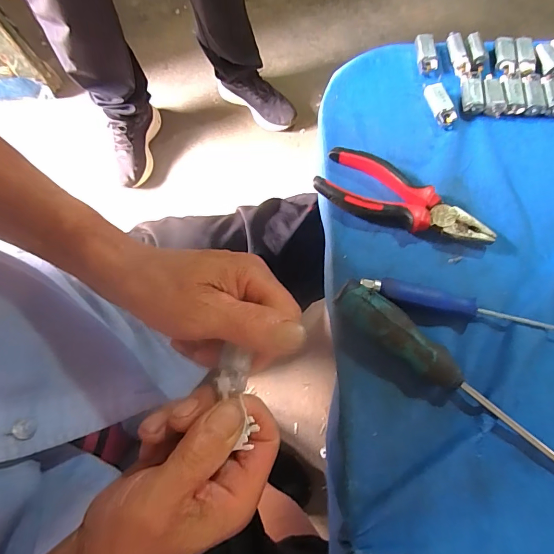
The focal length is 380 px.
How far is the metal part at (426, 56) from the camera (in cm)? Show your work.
Opposite edges: (423, 33), (428, 75)
Physical size parallel to the image plane ≈ 4.4 cm
Apparent size = √((428 - 423)² + (75 - 33)²) = 42 px
Distance from the camera = focal length · physical size / apparent size = 380 · 4.4 / 42 = 39.8 cm
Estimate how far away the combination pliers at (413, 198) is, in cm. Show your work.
Opposite edges: (331, 160), (495, 233)
Physical size parallel to the image plane ≈ 15.5 cm
Apparent size = √((495 - 331)² + (233 - 160)²) = 180 px
Distance from the camera = focal length · physical size / apparent size = 380 · 15.5 / 180 = 32.7 cm
